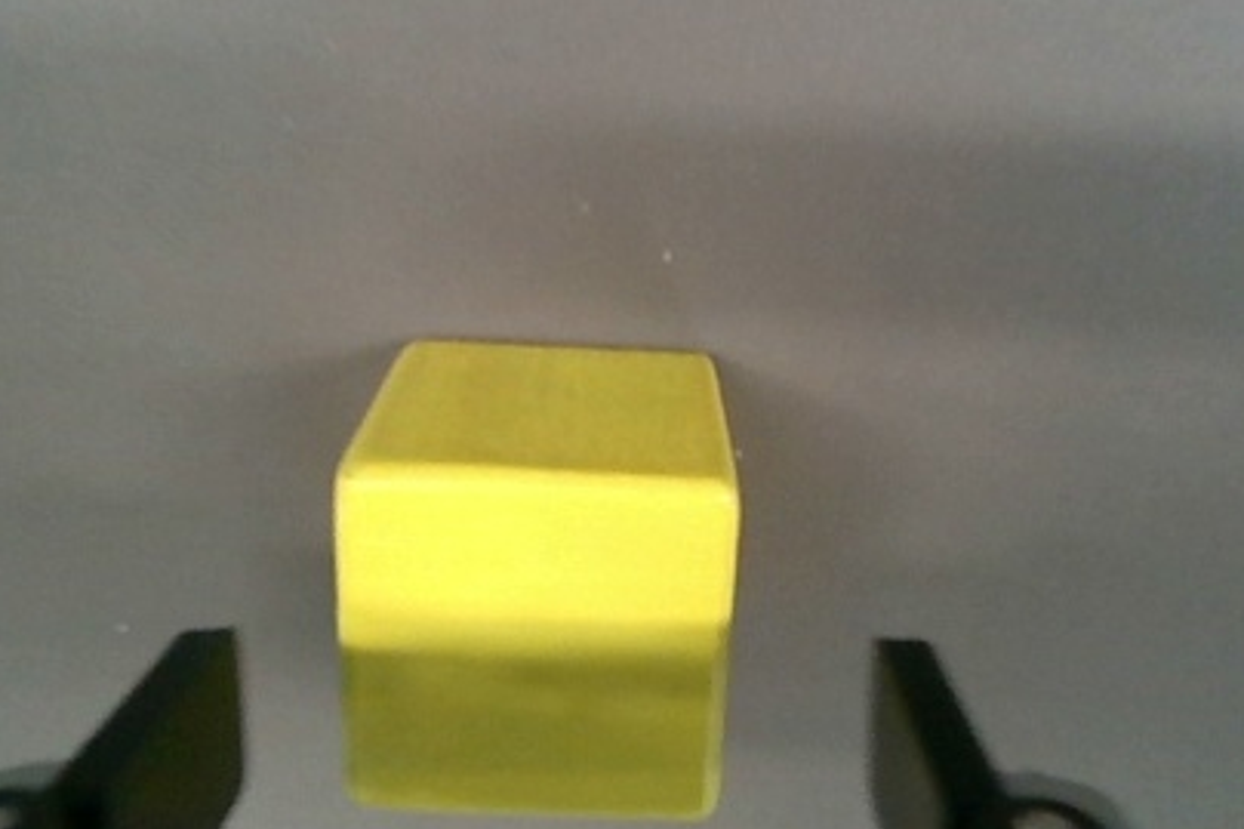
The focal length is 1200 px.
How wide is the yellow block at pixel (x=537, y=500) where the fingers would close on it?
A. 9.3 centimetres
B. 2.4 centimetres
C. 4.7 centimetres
C.
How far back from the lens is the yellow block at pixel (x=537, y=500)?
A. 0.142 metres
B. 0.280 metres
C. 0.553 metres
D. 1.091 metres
A.
